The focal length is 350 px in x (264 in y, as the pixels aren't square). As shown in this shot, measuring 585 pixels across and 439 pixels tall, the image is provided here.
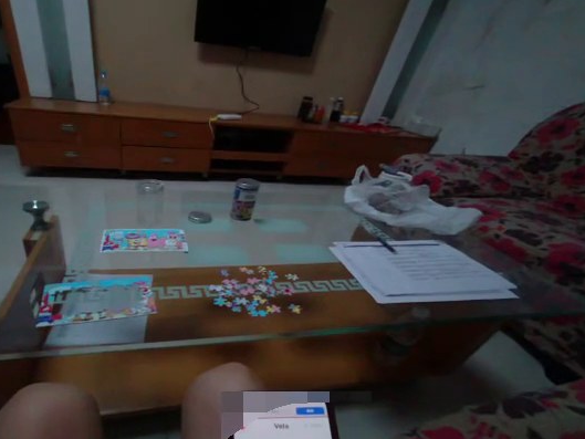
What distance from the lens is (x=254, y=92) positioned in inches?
80.46

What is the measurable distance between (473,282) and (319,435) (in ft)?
1.853

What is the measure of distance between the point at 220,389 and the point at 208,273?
269 mm

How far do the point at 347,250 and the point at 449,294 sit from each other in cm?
20.5

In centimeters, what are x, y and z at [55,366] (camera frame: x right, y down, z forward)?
(-46.2, 38.1, 59.2)

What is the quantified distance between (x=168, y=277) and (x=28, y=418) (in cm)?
29.7

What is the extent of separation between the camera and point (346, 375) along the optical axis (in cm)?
83.5

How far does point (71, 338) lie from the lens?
684 mm

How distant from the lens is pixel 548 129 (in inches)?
62.94

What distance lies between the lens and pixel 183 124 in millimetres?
1710

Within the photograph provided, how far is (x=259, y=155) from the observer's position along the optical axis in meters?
2.023

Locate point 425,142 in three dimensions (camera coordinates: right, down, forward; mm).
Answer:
(820, -641, 2398)

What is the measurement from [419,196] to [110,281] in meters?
0.750

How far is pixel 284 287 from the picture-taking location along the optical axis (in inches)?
22.80

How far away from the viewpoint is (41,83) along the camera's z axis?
5.372 ft

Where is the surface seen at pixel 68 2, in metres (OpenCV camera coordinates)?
(-1.026, -1.323, 1.504)

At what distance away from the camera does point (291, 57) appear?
2072 millimetres

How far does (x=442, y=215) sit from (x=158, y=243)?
678 mm
